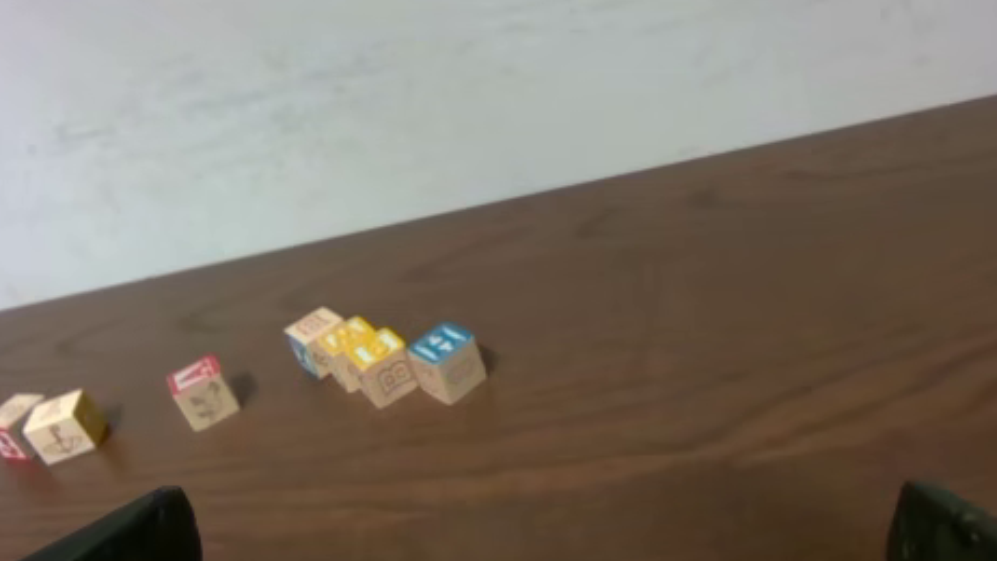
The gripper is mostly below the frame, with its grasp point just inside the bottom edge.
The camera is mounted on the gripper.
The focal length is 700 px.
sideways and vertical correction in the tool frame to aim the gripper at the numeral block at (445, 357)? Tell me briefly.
You'd move 4.7 cm left and 12.0 cm down.

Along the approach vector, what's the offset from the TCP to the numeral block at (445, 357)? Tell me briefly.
Roughly 25.8 cm.

